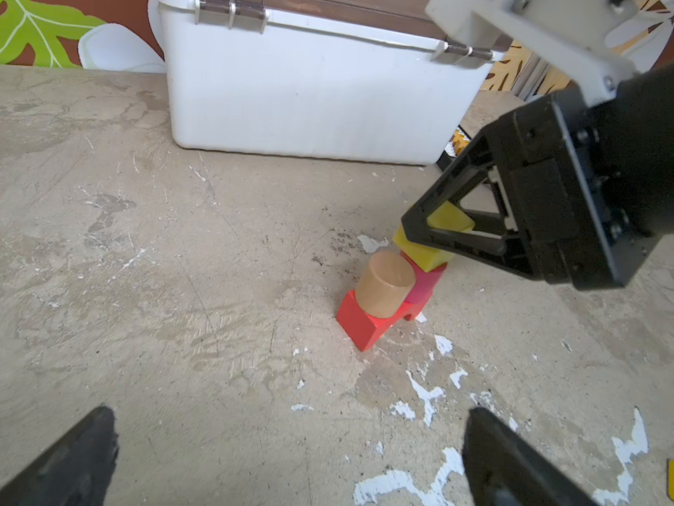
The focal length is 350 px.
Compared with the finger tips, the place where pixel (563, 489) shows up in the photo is lower.
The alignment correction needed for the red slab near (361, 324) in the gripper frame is 5 cm right and 7 cm down.
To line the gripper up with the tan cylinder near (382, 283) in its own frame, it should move 6 cm right and 3 cm down.
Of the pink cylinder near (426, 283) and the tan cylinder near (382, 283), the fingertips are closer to the tan cylinder.
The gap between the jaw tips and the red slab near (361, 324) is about 15 cm.
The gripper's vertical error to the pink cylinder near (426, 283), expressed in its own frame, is 5 cm down.
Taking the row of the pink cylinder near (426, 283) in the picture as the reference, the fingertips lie below it.
